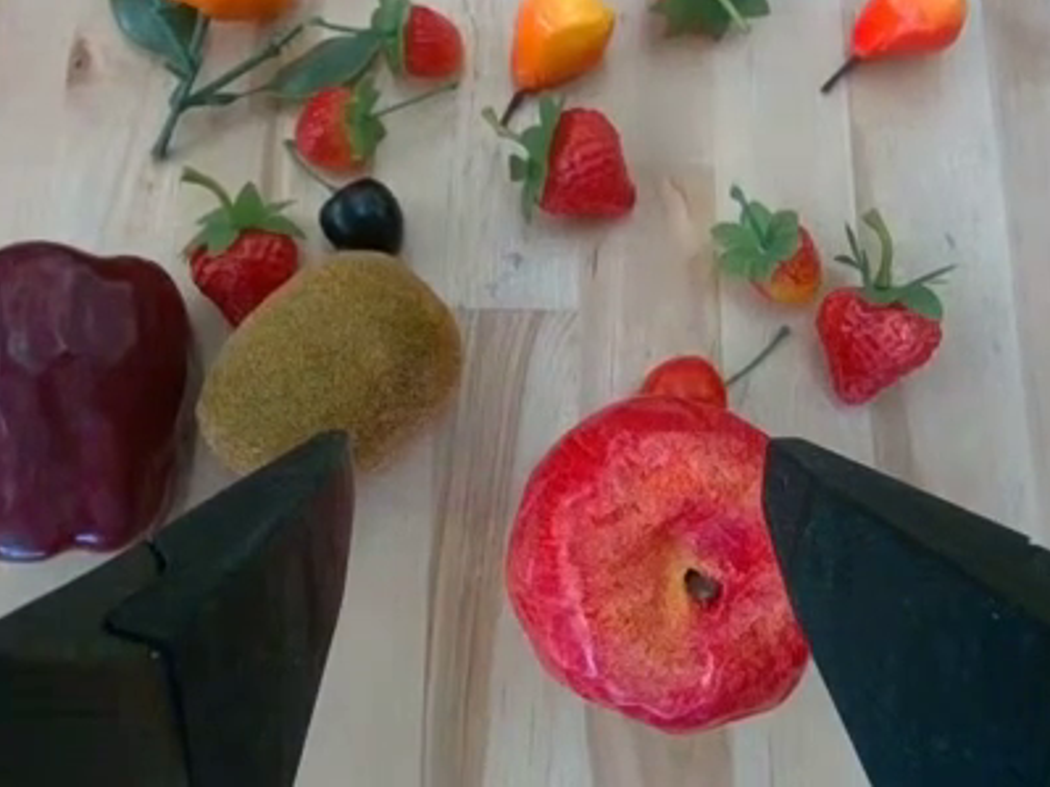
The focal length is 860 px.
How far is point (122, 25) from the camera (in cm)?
28.8
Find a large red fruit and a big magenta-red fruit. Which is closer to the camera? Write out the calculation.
Large red fruit: pixel (643, 572), depth: about 18.4 cm
Big magenta-red fruit: pixel (64, 369), depth: about 20.8 cm
Comparison: 18.4 < 20.8
Answer: large red fruit
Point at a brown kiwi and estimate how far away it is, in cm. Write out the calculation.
Position in the image: (338, 356)
Edge pixels: (227, 464), (430, 288)
Size in pixels = sqrt((430 - 227)^2 + (464 - 288)^2) = 269 px
True size: about 6.8 cm
Depth = focal length * true size / size in pixels = 860 * 6.8 / 269 = 21.7 cm
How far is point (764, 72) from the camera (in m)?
0.277
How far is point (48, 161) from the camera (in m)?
0.283
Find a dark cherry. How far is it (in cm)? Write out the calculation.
Position in the image: (361, 219)
Edge pixels: (322, 210), (401, 217)
Size in pixels = sqrt((401 - 322)^2 + (217 - 210)^2) = 79 px
True size: about 2.4 cm
Depth = focal length * true size / size in pixels = 860 * 2.4 / 79 = 26.1 cm
